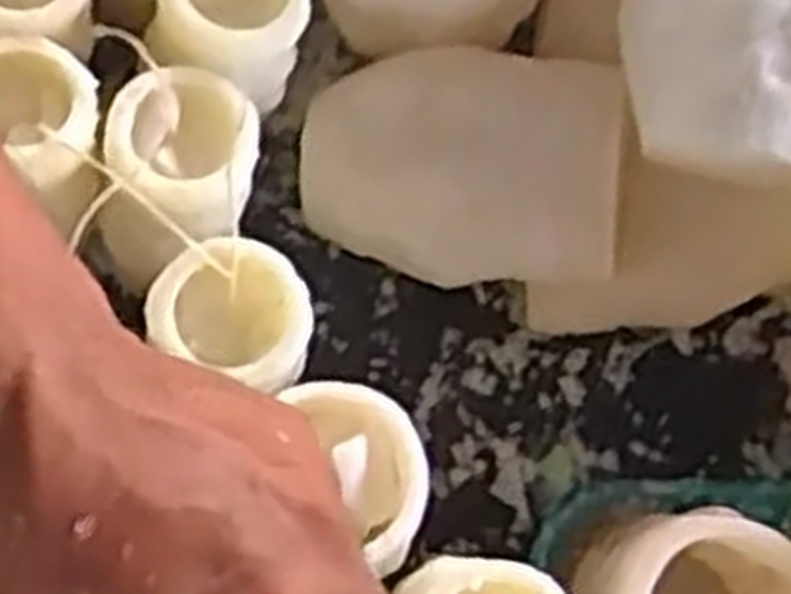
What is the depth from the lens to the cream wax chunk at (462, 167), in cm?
54.6
